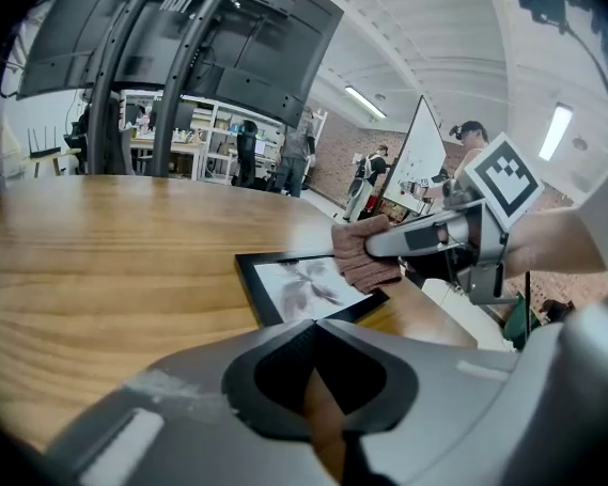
For the spot at (231, 299) versus the spot at (202, 320), closer to the camera is the spot at (202, 320).
Between the spot at (227, 109) and the spot at (434, 230), the nearer to the camera turns out to be the spot at (434, 230).
The straight-line distance between the spot at (434, 230) and the spot at (232, 112) is 377.7 centimeters.
Of the spot at (252, 316) and the spot at (325, 100), the one in front from the camera's view is the spot at (252, 316).
The distance between the lens and the spot at (232, 112) is 248.0 centimeters.
The spot at (227, 109) and the spot at (202, 320) are 374.4 centimeters apart.
The vector from the spot at (252, 316) to the spot at (325, 100) has a length of 431.0 centimeters.
